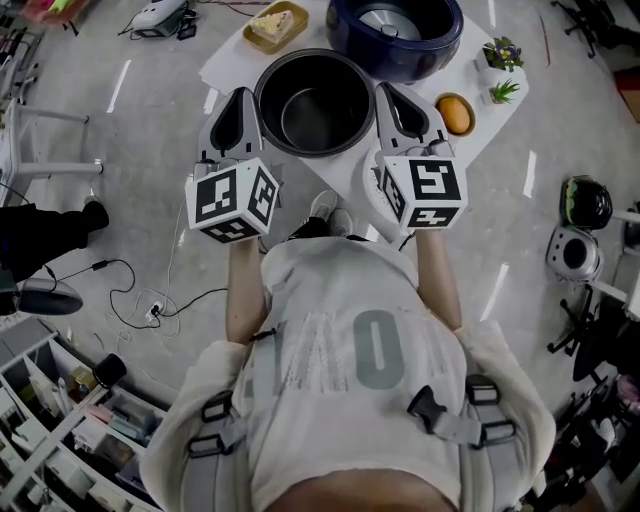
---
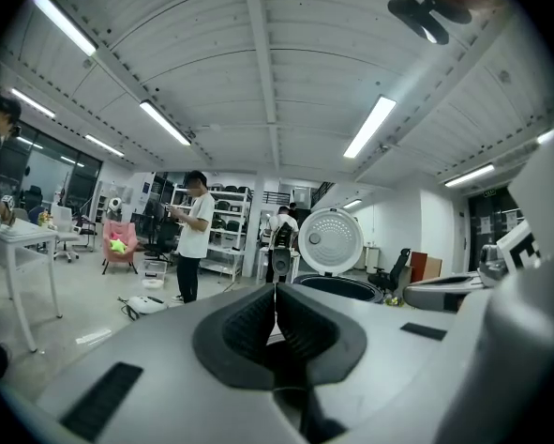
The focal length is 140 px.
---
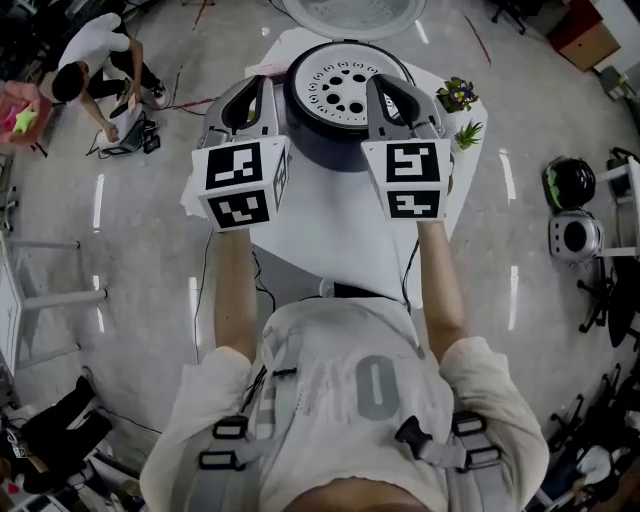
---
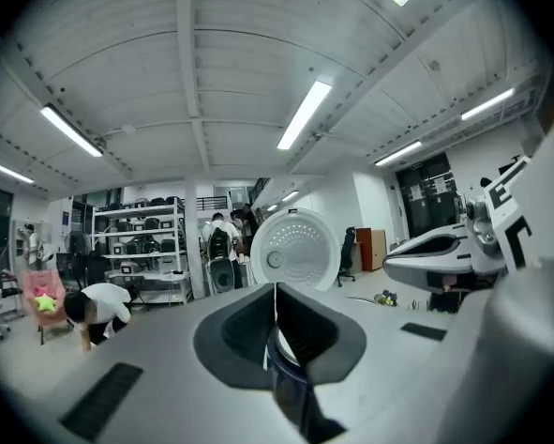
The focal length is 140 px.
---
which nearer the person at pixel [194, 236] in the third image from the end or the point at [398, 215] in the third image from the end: person at pixel [194, 236] in the third image from the end
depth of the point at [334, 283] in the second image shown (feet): 1.6
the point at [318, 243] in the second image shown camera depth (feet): 1.8
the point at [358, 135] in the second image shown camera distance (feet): 4.9
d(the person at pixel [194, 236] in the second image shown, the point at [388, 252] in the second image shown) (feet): 13.9
